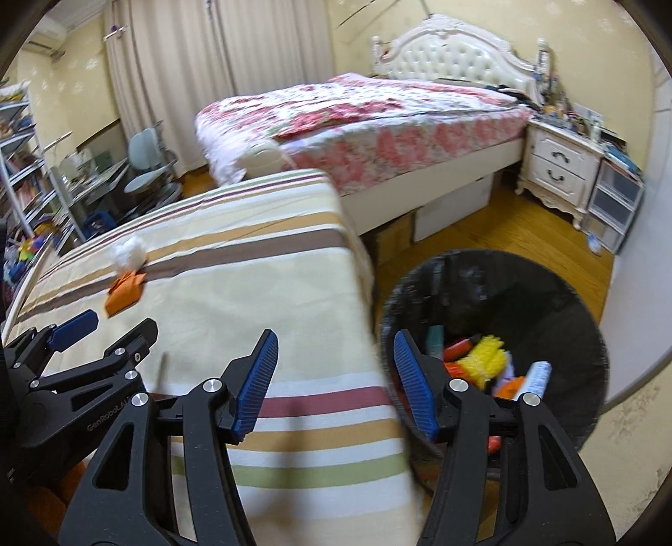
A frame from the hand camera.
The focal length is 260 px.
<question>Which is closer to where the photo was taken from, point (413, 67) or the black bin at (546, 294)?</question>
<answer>The black bin at (546, 294)</answer>
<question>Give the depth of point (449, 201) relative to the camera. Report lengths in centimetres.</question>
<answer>~111.6 cm</answer>
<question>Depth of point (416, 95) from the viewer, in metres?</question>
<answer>~0.927 m</answer>
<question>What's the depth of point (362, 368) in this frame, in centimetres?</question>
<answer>~14.3 cm</answer>
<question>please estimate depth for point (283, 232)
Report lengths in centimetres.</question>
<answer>~24.5 cm</answer>
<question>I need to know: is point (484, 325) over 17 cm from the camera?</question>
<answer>Yep</answer>
